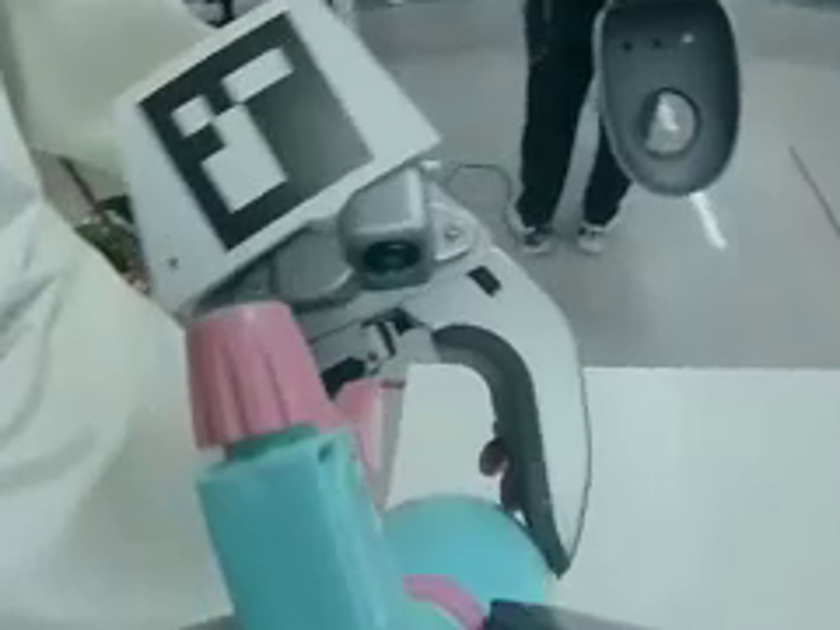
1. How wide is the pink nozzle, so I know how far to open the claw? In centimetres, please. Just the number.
1.6
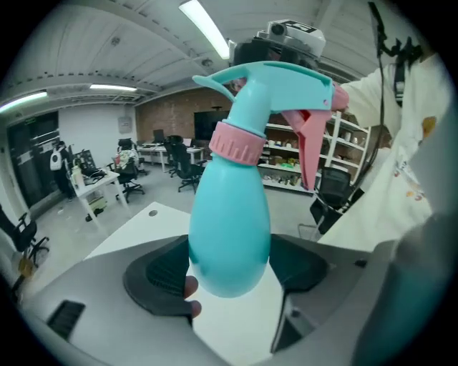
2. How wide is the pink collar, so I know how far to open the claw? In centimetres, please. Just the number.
1.8
